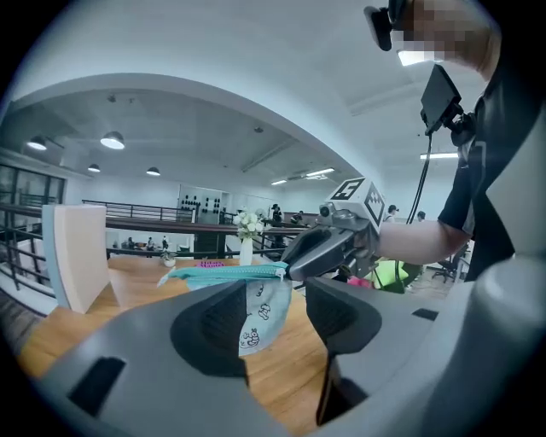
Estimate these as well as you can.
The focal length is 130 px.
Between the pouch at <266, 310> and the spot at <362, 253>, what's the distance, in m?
0.163 m
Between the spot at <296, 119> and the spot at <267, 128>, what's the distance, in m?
2.230 m
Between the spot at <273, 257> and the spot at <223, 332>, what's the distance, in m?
2.796 m
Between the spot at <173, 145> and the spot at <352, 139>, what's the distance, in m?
5.560 m
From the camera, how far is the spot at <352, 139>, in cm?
201.1 cm
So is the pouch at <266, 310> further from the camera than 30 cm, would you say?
No
